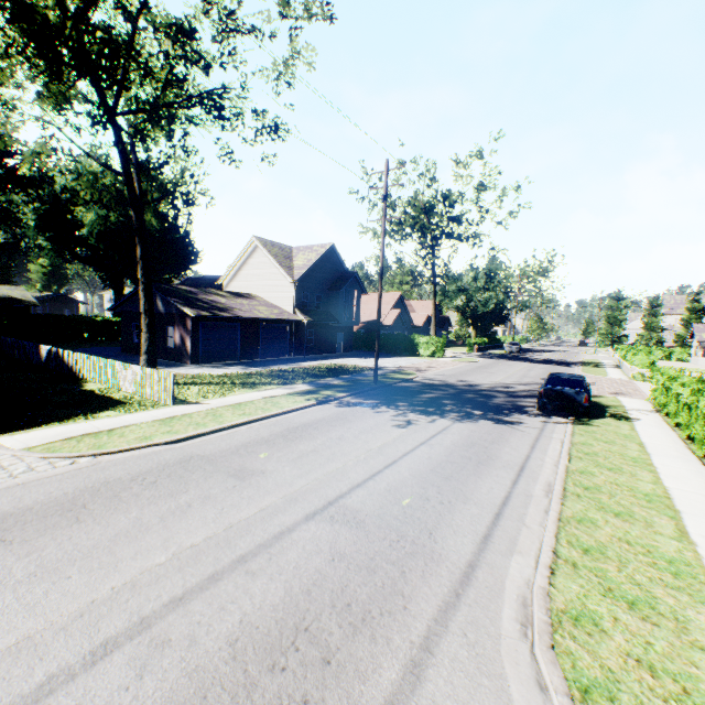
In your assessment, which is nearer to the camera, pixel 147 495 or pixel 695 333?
pixel 147 495

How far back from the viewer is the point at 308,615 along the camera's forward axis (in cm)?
419

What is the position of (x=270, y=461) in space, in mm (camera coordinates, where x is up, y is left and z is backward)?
(-2674, 2023, -8688)

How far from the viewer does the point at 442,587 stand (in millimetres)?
4766

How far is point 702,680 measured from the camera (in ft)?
11.6

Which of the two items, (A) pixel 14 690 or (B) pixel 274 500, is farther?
(B) pixel 274 500

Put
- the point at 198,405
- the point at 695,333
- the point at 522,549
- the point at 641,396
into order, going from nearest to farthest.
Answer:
the point at 522,549 < the point at 198,405 < the point at 641,396 < the point at 695,333

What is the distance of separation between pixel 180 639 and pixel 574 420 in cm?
1446

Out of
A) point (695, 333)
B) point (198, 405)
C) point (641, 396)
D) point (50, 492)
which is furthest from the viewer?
point (695, 333)

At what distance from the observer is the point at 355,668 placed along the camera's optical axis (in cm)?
358

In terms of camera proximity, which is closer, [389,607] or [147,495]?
[389,607]

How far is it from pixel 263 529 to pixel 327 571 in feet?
4.74

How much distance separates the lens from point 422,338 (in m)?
38.7

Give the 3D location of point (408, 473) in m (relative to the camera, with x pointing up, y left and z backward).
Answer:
(-2.86, -1.32, -8.37)

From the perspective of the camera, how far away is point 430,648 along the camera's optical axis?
3836mm

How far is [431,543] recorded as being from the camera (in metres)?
5.72

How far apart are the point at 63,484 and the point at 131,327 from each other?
25390 millimetres

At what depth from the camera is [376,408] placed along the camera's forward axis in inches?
574

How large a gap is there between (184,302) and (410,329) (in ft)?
118

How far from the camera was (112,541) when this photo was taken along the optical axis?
536 cm

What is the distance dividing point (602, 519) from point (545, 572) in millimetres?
2386

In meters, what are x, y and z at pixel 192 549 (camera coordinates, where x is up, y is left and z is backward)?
(-2.94, 2.40, -5.27)

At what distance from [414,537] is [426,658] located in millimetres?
2180
